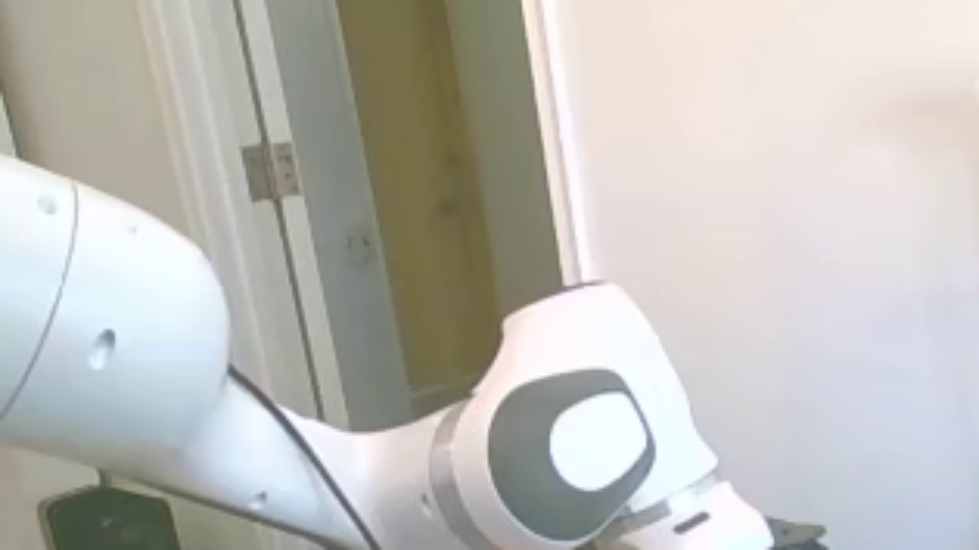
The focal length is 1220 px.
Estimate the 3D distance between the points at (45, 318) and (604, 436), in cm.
27.1
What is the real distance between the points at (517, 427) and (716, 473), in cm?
14.9
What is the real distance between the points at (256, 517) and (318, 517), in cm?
3.2
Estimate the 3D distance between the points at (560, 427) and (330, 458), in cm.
13.7
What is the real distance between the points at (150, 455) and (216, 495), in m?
0.101
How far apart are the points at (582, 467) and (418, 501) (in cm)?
9.3
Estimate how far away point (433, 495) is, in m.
0.632
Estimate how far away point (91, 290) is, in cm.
45.4
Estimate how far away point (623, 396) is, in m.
0.650
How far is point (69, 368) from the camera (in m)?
0.454
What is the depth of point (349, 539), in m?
0.667
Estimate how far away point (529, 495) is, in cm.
60.2
